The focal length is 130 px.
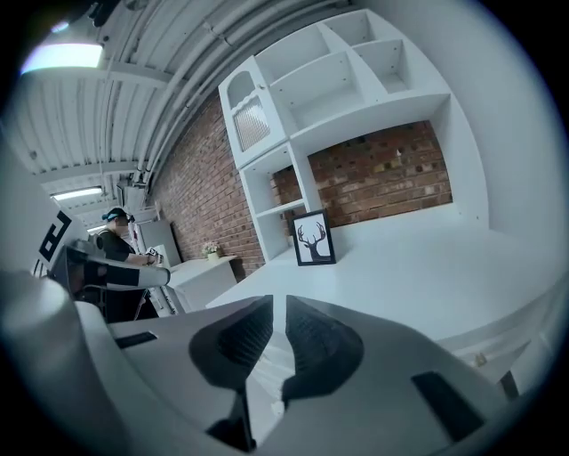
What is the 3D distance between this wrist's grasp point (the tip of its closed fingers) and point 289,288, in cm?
31.3

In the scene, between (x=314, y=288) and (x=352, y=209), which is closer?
(x=314, y=288)

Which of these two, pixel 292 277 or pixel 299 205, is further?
pixel 299 205

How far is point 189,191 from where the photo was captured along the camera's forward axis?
4.769ft

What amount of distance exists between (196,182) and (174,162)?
785 mm

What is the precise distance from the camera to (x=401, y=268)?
0.279 m

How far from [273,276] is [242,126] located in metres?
0.723

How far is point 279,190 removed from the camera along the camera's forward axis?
2.922 feet

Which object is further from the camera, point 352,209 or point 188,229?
point 188,229

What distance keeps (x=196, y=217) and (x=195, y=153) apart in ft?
2.485

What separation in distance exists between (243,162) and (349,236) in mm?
652

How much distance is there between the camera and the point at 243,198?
105.9 cm

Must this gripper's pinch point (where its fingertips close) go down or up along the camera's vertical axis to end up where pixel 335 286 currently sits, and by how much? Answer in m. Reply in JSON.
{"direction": "down", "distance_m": 0.096}

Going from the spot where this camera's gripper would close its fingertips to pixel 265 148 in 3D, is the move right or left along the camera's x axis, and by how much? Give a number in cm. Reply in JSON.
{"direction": "left", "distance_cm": 6.1}

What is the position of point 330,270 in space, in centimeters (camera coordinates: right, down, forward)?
(16.3, 13.4, 42.3)

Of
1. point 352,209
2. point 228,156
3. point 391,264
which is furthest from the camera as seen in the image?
point 228,156

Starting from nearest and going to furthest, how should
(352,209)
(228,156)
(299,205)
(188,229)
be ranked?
(299,205) < (352,209) < (228,156) < (188,229)

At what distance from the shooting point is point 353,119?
39.1cm

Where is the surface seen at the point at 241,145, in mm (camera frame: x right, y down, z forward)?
(-197, -416, 585)

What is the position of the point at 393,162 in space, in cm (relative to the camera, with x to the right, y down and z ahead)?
(58.6, -35.3, 53.8)

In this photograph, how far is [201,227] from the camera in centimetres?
146.7

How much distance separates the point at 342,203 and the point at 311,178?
0.799 ft

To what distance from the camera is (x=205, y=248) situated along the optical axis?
49.34 inches

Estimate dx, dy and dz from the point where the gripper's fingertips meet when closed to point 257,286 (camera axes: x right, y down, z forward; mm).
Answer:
(-79, 149, 352)

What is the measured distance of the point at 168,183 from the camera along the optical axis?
5.778ft

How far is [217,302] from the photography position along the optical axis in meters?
0.395

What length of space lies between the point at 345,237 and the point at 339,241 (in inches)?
1.61
